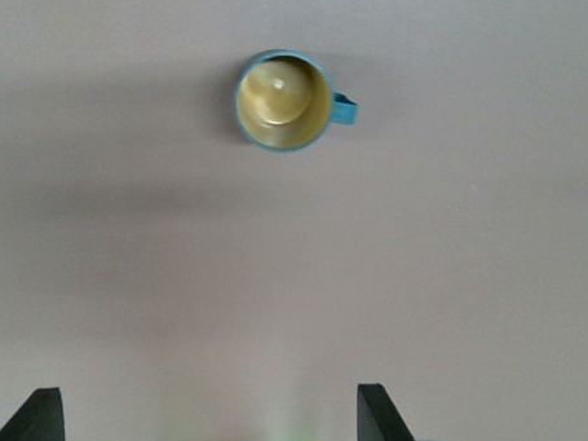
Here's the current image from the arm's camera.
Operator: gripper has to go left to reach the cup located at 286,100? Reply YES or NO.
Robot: NO
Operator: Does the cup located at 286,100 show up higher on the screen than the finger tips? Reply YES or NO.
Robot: YES
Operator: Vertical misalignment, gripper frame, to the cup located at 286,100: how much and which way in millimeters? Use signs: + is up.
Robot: 131
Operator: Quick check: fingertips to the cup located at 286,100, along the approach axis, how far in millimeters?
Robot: 343
